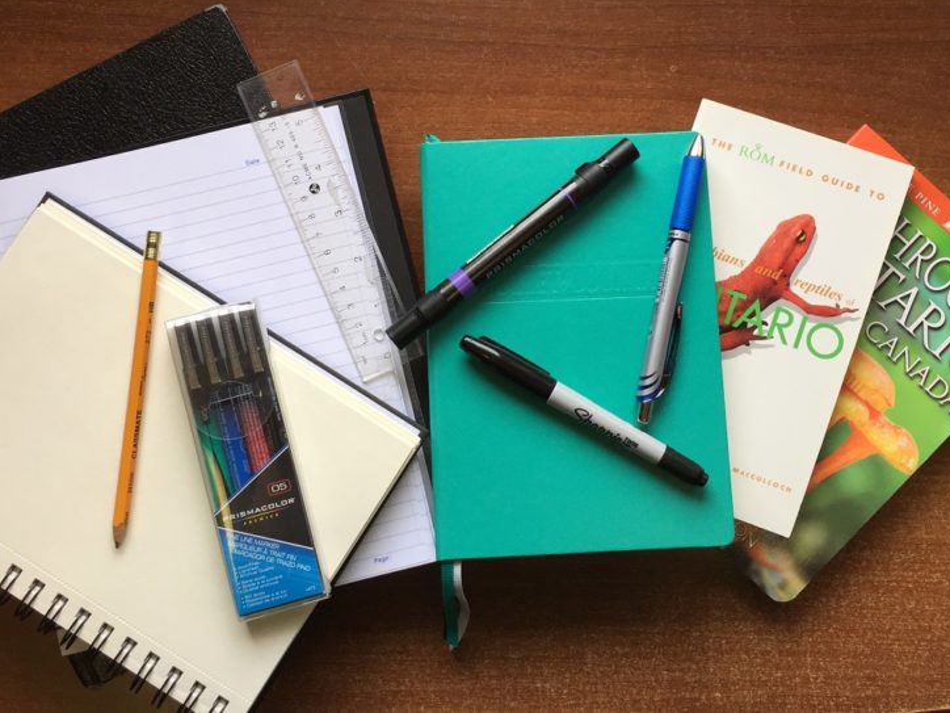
the clear plastic ruler physical width - 3 cm.
depth reading for the yellow pencil at [135, 386] - 42 cm.
the prismacolor pen set box measured width - 4 cm.
the teal notebook at [579, 345] measured width - 14 cm.
which bigger the clear plastic ruler or the book cover at [789, 289] - The book cover.
the clear plastic ruler camera distance - 45 cm.
straight-line distance the prismacolor pen set box at [246, 461] to the yellow pencil at [135, 386] - 6 cm.
